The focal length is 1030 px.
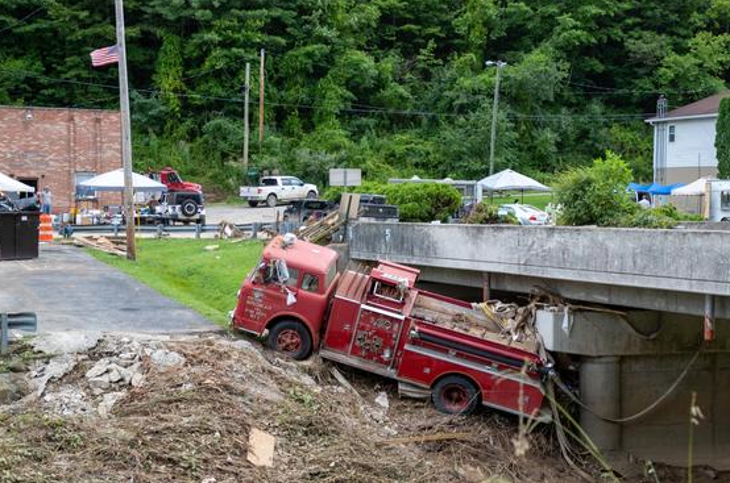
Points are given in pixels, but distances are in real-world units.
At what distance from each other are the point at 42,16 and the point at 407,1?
22720 millimetres

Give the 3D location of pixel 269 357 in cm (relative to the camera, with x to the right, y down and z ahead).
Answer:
(-170, 206, 1832)

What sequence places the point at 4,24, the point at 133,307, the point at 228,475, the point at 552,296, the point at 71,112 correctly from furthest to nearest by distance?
the point at 4,24
the point at 71,112
the point at 133,307
the point at 552,296
the point at 228,475

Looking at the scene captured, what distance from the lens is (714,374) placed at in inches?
706

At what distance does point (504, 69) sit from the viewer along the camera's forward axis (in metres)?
61.8

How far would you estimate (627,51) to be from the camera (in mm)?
67929

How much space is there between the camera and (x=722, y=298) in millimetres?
13759

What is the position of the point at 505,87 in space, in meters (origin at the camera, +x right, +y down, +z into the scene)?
(8.38, -9.21, 61.61)

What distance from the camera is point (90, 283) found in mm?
24030

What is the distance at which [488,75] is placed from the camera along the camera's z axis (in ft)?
206

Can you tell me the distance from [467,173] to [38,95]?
83.9 ft

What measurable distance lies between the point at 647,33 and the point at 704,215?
32233mm

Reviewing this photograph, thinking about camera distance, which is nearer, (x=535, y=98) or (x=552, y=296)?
(x=552, y=296)

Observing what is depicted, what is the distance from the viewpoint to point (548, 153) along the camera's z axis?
62023mm

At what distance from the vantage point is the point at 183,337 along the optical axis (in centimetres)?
1878

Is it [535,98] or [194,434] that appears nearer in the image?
[194,434]

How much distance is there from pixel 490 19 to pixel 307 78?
1260 cm

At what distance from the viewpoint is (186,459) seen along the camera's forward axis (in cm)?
1435

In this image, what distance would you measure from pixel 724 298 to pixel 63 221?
3200cm

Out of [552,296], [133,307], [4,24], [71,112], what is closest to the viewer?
[552,296]

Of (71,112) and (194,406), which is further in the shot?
(71,112)

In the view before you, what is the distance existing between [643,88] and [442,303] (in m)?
52.1

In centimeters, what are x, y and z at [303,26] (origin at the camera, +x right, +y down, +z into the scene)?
(-368, -1293, 6250)
